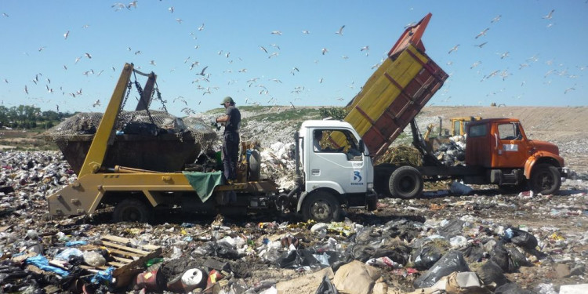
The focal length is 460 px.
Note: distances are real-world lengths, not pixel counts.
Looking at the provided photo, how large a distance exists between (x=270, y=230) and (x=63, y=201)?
3.42m

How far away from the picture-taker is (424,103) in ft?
36.5

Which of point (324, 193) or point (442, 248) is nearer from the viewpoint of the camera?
point (442, 248)

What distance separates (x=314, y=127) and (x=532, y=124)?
41742 mm

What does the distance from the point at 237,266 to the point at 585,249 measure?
15.2ft

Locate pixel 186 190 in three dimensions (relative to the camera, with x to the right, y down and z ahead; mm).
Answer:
(-1785, 719, 7680)

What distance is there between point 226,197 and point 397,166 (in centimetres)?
545

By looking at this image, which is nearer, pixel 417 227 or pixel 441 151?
pixel 417 227

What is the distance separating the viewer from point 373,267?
5172 millimetres

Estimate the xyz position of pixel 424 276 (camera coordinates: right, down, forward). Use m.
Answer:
(1.41, 1.40, 4.99)

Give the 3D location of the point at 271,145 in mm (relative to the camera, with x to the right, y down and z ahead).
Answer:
(-792, -56, 16328)

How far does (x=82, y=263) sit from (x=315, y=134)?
4.14m

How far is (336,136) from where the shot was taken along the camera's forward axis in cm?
816

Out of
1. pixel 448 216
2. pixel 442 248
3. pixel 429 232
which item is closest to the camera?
pixel 442 248

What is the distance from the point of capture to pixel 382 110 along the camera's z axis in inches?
438

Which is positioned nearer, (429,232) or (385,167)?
(429,232)

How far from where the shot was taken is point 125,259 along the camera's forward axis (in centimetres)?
547

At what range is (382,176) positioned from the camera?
37.7ft

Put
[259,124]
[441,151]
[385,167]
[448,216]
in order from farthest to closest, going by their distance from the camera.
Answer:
[259,124] → [441,151] → [385,167] → [448,216]

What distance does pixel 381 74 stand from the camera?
37.3ft

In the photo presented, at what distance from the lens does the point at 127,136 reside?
7.96 metres

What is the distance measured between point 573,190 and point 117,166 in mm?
10865

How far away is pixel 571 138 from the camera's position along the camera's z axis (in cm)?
3169
